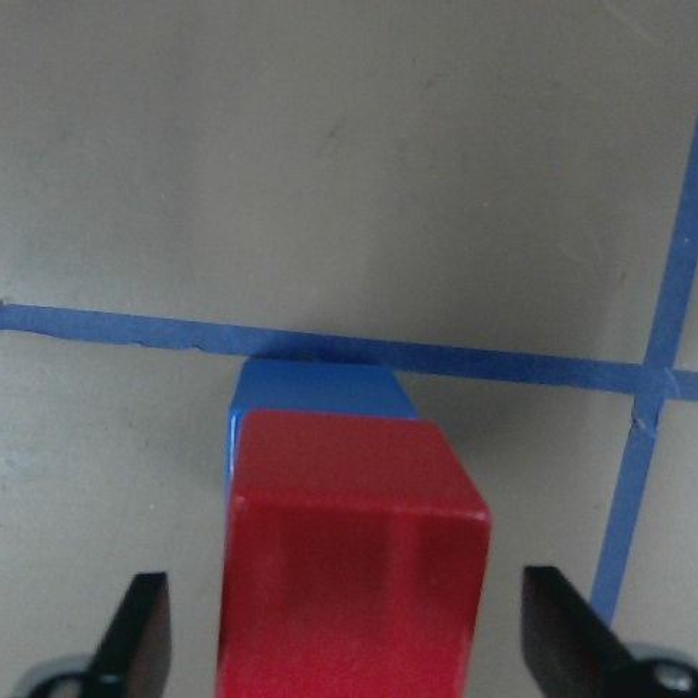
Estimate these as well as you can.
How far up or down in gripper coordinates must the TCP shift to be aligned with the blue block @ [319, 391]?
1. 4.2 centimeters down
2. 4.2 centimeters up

2

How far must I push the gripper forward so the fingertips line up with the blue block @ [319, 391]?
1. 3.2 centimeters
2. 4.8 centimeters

1

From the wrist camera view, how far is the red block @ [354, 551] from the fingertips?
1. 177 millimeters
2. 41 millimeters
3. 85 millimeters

2

